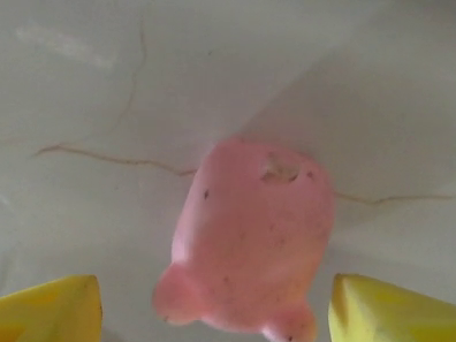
Prompt: What is the fingertip distance to the single pink pig seen at (247, 251)?
Response: 15 millimetres

